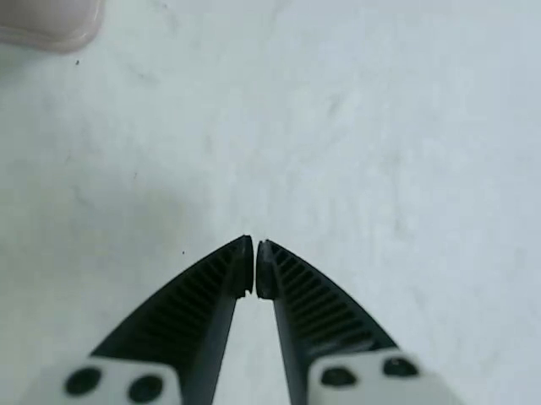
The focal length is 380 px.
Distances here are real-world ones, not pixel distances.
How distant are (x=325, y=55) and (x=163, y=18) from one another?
8.4cm

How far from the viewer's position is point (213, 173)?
18.5 centimetres

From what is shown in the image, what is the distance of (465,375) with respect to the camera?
7.50 inches

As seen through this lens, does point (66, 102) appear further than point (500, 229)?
No

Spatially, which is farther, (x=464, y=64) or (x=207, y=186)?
(x=464, y=64)

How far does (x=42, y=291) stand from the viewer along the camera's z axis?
16.8 centimetres

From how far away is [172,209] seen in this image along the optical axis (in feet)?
0.592

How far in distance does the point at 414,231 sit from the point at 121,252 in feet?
0.471

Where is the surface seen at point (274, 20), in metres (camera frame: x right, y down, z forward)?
(-0.002, -0.095, 0.200)

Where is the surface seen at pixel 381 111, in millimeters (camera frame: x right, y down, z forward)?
(55, -48, 202)

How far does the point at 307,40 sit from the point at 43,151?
0.140 meters

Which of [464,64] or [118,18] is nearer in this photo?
[118,18]

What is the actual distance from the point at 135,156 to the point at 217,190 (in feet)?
0.136

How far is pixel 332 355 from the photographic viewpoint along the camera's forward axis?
0.083 m

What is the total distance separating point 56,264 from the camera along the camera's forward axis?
0.559 ft

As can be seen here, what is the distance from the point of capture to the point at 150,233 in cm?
17.8

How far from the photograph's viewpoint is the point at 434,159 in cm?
20.3
